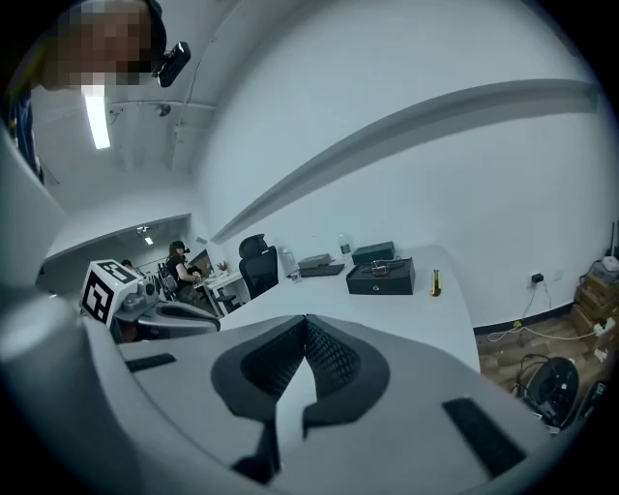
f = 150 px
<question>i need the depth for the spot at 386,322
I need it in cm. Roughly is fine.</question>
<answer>Around 35 cm.</answer>
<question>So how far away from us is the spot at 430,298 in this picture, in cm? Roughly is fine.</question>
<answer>Around 35 cm.</answer>
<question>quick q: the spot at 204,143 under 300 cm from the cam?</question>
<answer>Yes.</answer>
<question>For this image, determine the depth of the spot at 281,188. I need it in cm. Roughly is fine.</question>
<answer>Around 123 cm.</answer>
